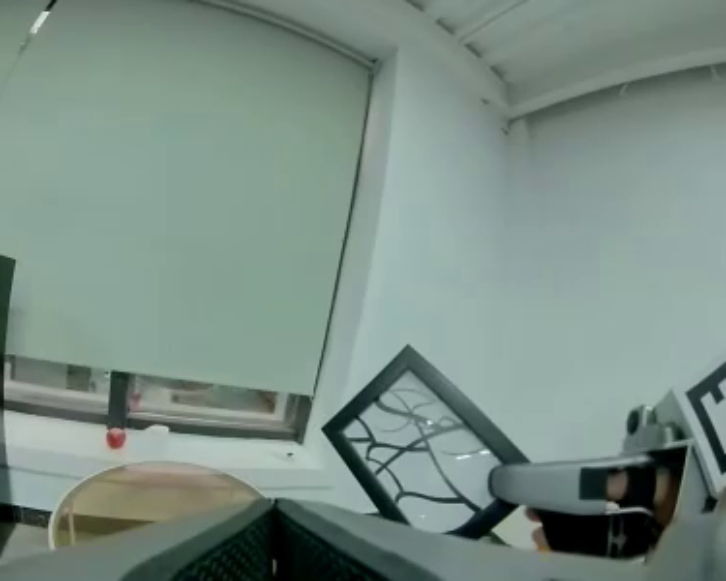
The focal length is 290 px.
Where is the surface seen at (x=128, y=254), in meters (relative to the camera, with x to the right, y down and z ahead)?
(-0.862, -0.183, 0.897)

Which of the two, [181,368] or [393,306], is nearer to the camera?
[181,368]

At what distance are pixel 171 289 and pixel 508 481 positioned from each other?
1173 mm

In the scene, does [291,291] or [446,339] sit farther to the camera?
[446,339]

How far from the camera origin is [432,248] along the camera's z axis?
4.933 feet

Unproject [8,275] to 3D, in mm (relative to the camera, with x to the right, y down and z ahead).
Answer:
(-1044, -127, 497)

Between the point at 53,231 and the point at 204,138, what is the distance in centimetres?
72.1

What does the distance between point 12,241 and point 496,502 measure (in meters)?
1.499

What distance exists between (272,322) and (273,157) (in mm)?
744

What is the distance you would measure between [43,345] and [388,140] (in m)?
1.725

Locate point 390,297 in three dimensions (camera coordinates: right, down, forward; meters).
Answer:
(0.120, 0.029, 1.336)

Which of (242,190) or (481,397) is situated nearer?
(242,190)

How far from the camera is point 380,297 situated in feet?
4.280

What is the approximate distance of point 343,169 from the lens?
1.479 meters

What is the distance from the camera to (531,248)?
181.6 cm

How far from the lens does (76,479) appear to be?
551 mm

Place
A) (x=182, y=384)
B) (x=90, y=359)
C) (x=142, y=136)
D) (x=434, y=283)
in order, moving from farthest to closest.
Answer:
(x=434, y=283) > (x=182, y=384) > (x=142, y=136) > (x=90, y=359)

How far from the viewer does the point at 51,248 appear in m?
0.721

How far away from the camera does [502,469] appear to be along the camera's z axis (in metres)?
0.176

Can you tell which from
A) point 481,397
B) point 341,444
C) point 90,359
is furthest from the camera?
point 481,397

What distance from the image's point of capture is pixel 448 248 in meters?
1.568

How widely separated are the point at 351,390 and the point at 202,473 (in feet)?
2.261

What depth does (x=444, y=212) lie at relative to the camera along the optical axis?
5.152ft
